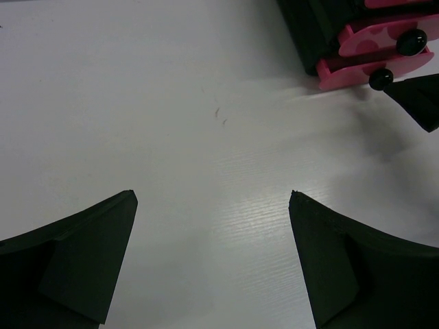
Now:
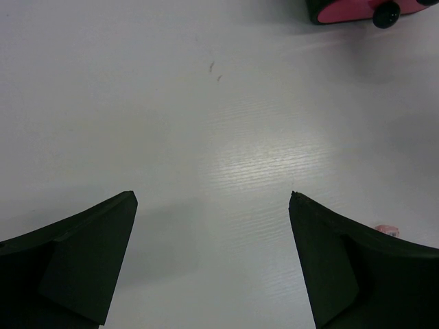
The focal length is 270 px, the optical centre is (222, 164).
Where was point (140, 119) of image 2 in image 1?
[151, 165]
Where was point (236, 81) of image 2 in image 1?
[241, 129]
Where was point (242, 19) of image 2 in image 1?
[245, 75]
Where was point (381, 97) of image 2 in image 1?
[382, 140]
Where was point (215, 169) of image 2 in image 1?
[223, 213]
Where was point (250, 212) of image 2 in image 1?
[259, 257]
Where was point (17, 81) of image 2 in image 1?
[40, 132]
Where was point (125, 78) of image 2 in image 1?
[138, 128]
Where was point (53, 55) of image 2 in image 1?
[75, 110]
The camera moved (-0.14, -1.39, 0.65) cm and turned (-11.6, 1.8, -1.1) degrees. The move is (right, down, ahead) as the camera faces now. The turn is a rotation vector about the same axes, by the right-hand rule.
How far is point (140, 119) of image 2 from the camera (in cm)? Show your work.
Match in image 1: (151, 165)
Lens distortion: small
Without the rotation = (151, 165) rotated by (11.6, -1.8, 1.1) degrees = (141, 108)
Parallax in y = 108 - 119 = -11 px
Pixels from centre = 108 - 164 = -56 px
Depth = (focal length * move down - pixels from centre * move ahead) / parallax = (270 * (-1.39) - (-56) * 0.65) / (-11) = (-375.3 - (-36.4)) / (-11) = -338.9 / (-11) = 30.8 cm
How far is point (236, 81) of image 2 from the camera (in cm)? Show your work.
Match in image 1: (241, 129)
Lens distortion: small
Without the rotation = (241, 129) rotated by (11.6, -1.8, 1.1) degrees = (234, 72)
Parallax in y = 72 - 81 = -9 px, too small to triangulate
Depth by eye: about 33.2 cm
